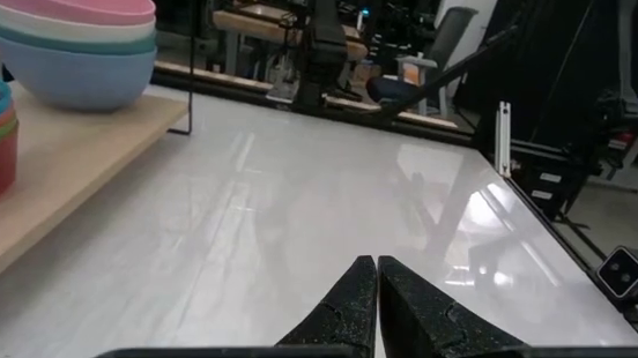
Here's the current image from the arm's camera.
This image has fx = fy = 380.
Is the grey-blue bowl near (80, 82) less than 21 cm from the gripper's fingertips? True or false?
false
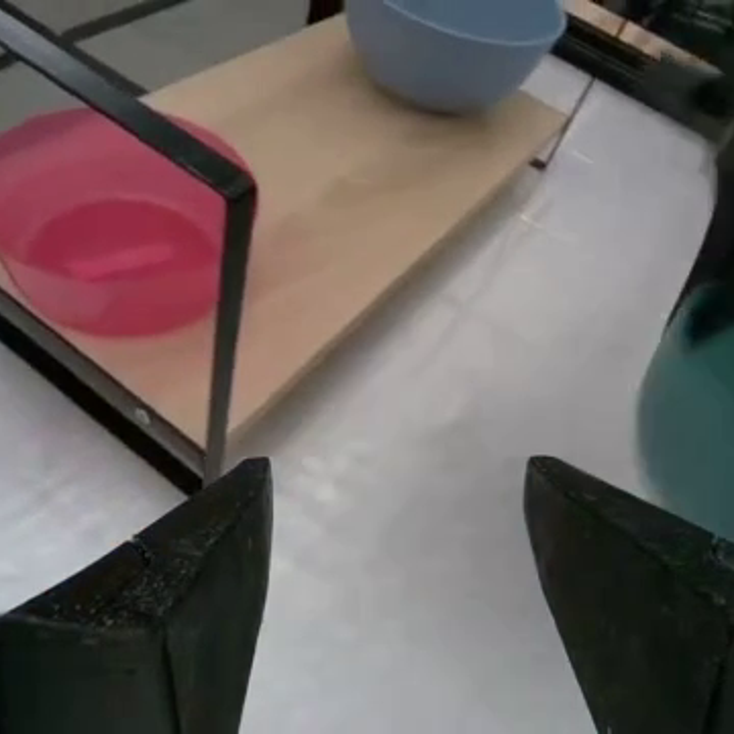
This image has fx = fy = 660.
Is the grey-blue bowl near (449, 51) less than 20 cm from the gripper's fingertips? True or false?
false
